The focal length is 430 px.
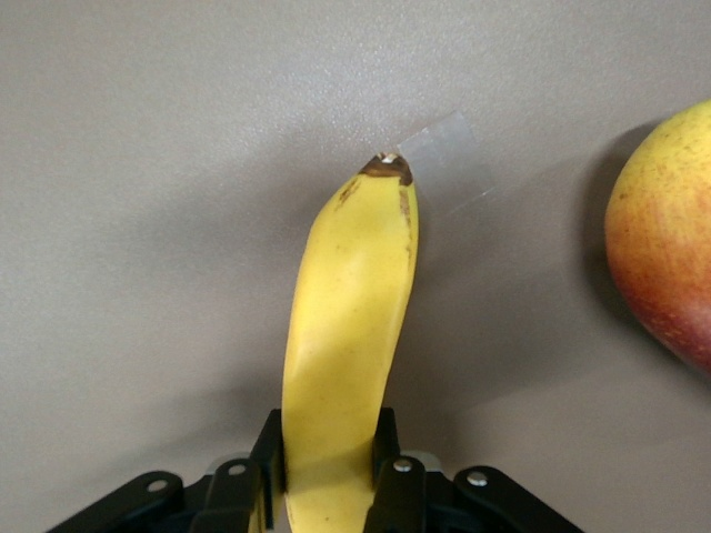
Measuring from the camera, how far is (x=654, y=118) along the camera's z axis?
5.48 inches

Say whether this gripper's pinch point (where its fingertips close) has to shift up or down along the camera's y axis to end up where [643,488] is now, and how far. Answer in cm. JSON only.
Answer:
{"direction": "down", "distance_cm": 2.7}

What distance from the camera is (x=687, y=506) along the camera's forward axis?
0.581 ft

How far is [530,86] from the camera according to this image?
137 mm

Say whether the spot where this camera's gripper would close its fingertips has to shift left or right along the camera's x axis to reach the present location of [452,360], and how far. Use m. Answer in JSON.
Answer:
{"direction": "right", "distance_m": 0.045}

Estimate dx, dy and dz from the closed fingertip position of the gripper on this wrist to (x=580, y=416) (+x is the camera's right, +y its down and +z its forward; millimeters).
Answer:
(97, -5, 3)

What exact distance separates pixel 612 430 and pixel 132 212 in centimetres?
19.7

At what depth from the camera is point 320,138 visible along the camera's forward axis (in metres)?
0.141

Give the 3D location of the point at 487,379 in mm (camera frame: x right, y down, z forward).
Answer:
(49, 41, 163)

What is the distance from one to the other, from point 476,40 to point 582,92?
0.039 m

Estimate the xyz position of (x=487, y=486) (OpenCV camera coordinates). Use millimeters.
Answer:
(31, 53, 105)

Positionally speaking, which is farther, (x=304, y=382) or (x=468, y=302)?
(x=468, y=302)

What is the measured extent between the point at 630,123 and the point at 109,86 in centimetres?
16.9

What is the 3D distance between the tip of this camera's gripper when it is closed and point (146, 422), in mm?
73

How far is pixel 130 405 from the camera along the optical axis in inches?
6.50

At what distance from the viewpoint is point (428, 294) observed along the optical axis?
0.508ft

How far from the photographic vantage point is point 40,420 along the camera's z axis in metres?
0.167

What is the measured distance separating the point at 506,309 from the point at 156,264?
12.6cm

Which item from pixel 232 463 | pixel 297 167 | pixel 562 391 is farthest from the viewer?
pixel 562 391

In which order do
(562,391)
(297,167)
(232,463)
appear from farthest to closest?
(562,391) > (297,167) > (232,463)

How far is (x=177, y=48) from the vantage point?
0.440ft

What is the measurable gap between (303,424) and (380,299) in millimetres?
46

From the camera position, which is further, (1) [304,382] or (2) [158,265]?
(2) [158,265]

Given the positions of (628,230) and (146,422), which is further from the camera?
(146,422)

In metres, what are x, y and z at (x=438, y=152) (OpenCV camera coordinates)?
(0.026, -0.039, 0.142)

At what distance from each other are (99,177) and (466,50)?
0.418 feet

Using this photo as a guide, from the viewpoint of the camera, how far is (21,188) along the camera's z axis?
14.5 cm
